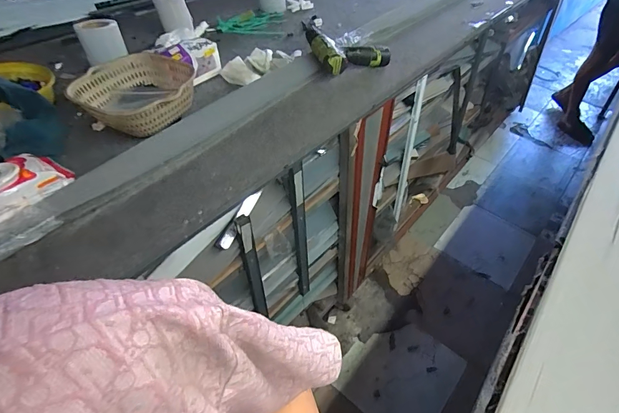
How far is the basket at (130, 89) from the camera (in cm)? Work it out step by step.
Endpoints: (65, 94), (193, 94)
True span ~ 24.6 cm
Apparent span = 193 - 65 = 128 px
Focal length ~ 360 px
Distance = focal length * true span / apparent span = 360 * 24.6 / 128 = 69.2 cm
